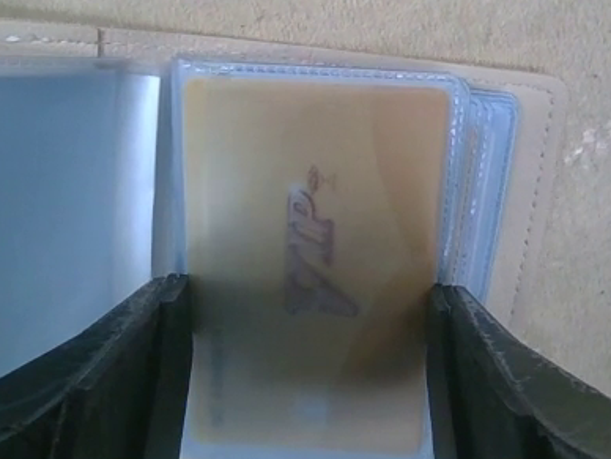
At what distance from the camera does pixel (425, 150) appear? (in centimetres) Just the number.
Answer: 14.0
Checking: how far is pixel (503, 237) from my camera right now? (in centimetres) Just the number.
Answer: 16.1
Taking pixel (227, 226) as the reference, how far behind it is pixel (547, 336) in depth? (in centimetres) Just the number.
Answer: 2.4
